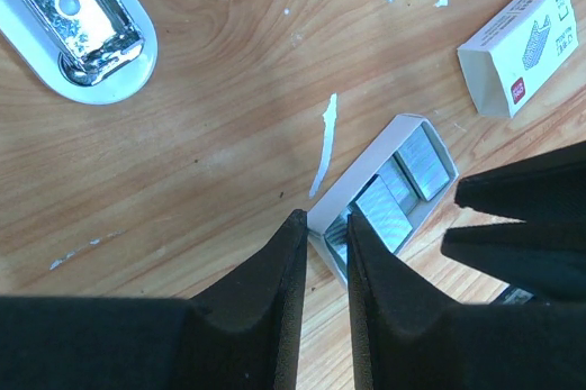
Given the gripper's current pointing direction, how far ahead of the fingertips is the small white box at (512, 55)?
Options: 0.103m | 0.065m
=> 0.065m
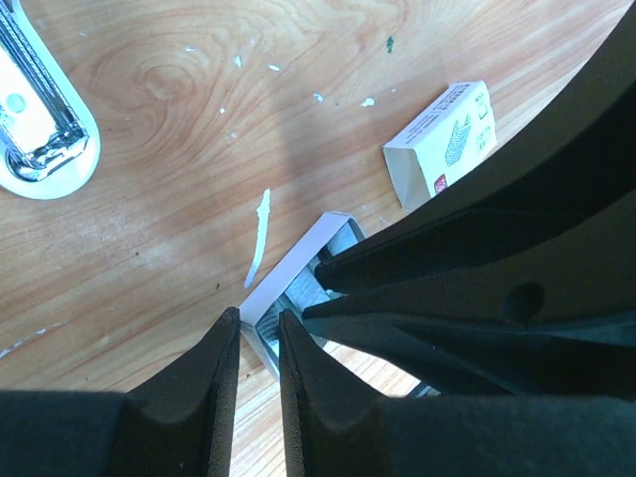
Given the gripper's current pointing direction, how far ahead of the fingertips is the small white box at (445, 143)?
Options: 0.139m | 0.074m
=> 0.074m
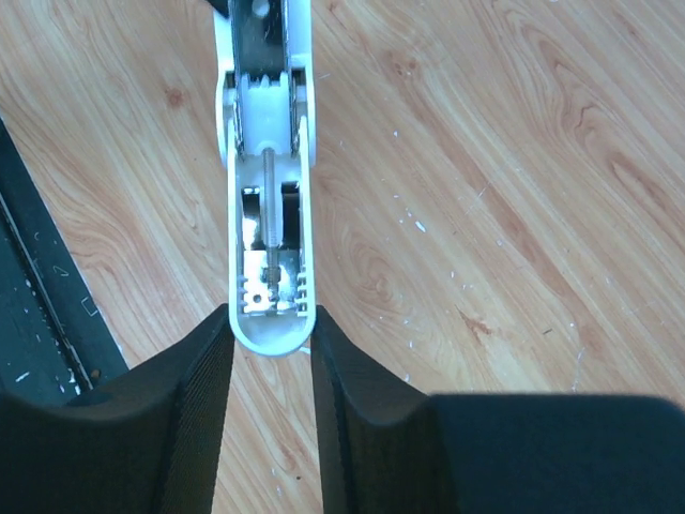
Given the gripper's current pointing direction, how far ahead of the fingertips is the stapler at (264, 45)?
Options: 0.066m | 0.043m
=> 0.043m
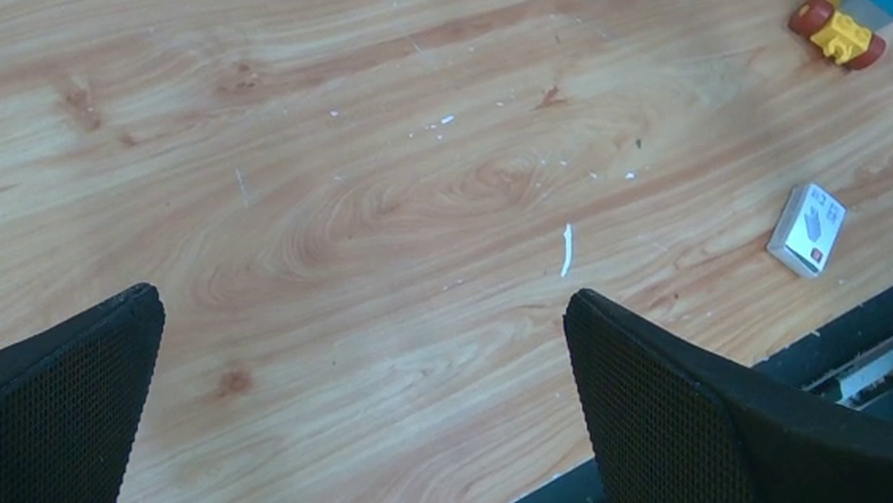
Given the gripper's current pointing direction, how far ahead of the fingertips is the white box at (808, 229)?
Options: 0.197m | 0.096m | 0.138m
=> 0.197m
